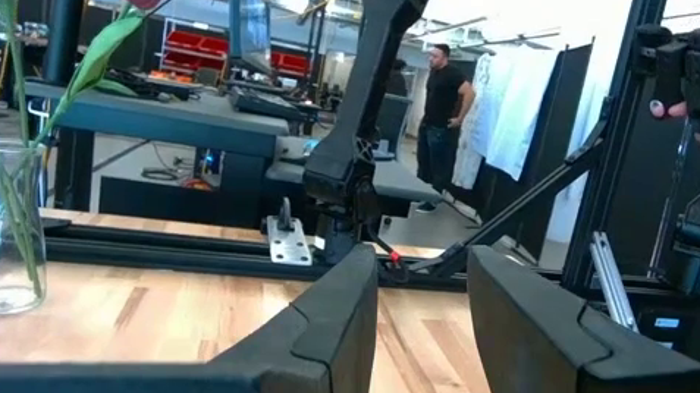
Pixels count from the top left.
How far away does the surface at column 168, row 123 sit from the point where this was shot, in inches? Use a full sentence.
The distance from the camera to the surface at column 168, row 123 is 33.5 in.
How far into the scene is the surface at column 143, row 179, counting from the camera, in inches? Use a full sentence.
The surface at column 143, row 179 lies at roughly 52.0 in from the camera.
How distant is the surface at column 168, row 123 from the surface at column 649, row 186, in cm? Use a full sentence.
The real-world distance between the surface at column 649, row 186 and the surface at column 168, row 123 is approximately 258.0 cm.
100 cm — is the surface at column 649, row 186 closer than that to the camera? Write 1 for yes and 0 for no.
0
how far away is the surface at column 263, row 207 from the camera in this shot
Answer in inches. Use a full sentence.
In camera coordinates, the surface at column 263, row 207 has a depth of 36.2 in.
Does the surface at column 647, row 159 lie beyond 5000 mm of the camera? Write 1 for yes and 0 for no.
0
